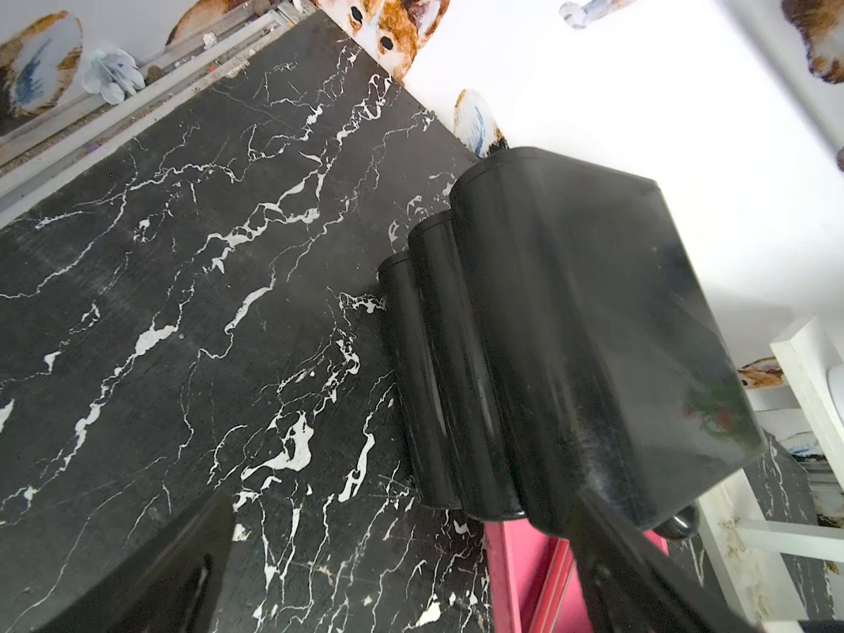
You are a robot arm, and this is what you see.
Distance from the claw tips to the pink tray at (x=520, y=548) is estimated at 18.5 cm.
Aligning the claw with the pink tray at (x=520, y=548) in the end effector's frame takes 7.7 cm right and 14.8 cm down.
